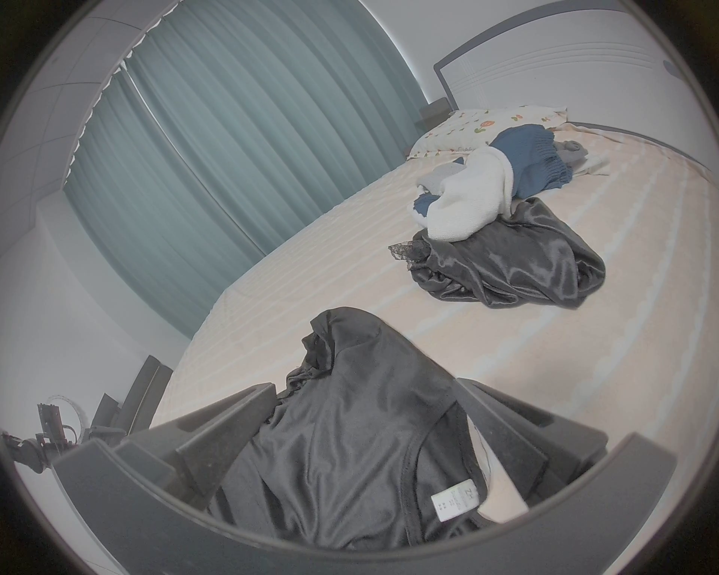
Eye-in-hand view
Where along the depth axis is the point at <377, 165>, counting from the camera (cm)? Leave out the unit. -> 126.7
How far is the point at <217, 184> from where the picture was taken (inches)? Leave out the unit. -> 44.9
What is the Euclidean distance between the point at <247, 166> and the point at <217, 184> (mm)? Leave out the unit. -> 276
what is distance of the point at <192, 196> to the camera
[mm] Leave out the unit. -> 1139
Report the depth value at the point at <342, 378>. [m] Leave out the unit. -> 0.223
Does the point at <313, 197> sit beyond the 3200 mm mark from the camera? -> No
